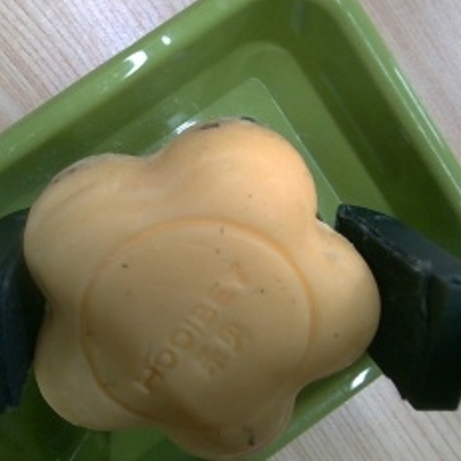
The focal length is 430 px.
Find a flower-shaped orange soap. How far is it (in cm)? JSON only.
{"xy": [200, 290], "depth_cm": 6.0}
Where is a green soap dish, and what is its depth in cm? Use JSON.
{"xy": [386, 102], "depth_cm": 9.5}
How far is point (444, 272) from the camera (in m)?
0.07
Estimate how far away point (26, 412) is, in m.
0.12
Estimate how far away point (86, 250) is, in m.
0.06
